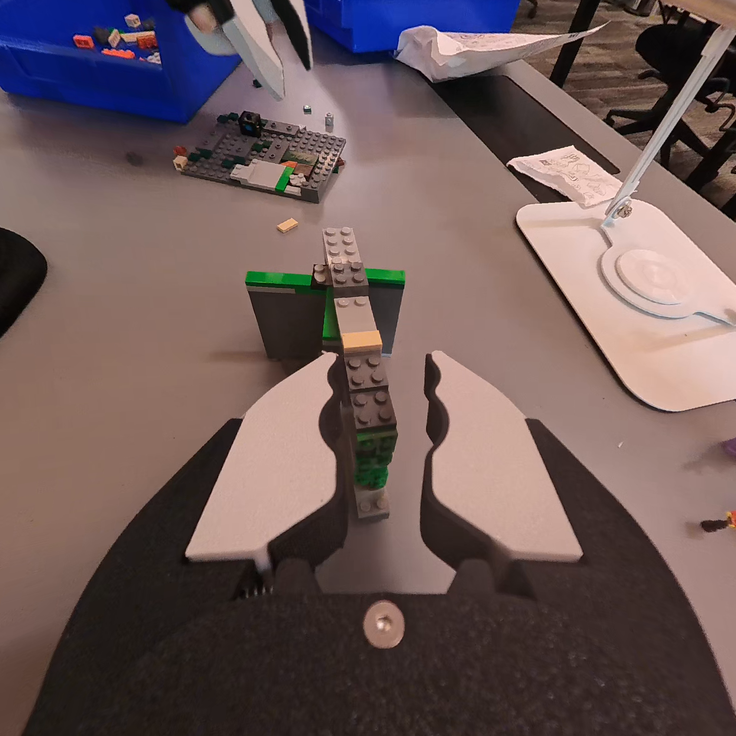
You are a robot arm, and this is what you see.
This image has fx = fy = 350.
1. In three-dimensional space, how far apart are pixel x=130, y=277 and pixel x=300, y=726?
Looks like 295 millimetres.
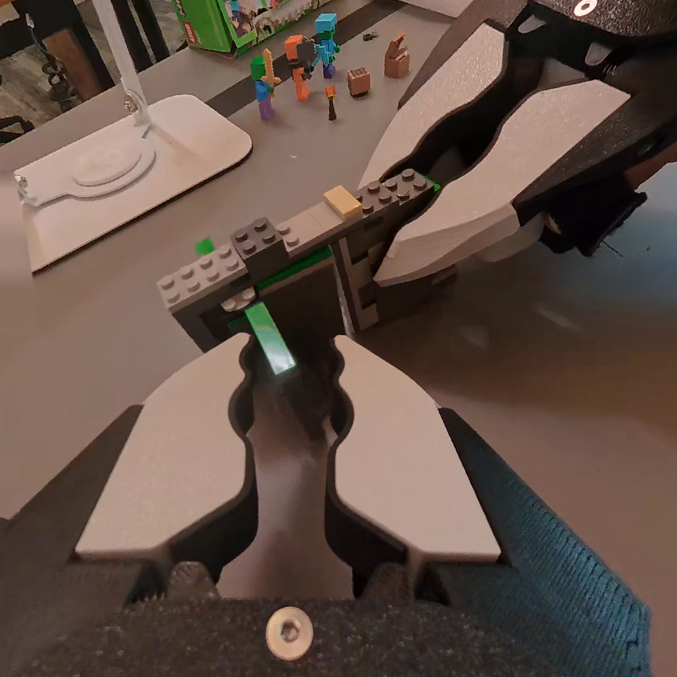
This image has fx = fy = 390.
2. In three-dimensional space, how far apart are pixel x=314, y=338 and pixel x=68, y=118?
Looks like 445 millimetres.
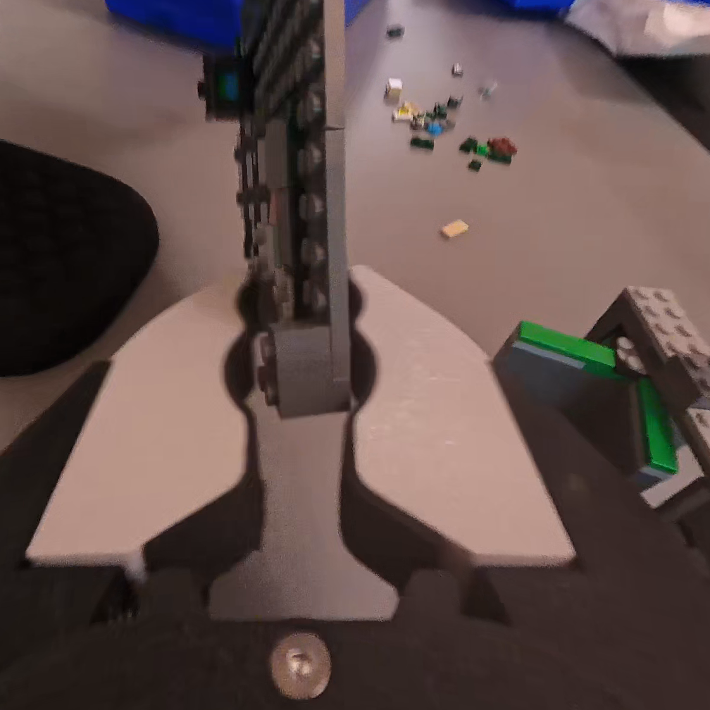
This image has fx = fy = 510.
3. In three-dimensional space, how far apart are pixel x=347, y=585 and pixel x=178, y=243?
Looks like 183 millimetres.
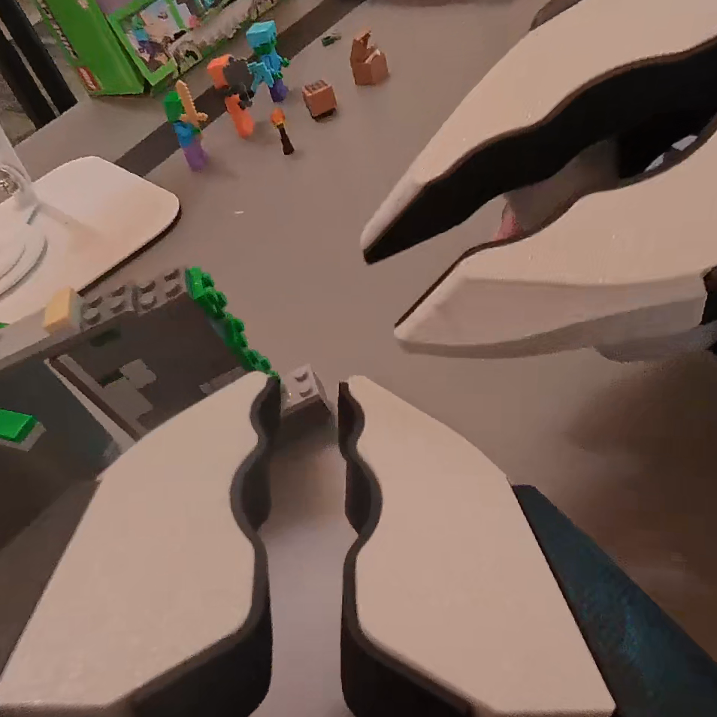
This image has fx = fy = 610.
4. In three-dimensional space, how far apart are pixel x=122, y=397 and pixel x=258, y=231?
Looks like 160 millimetres.
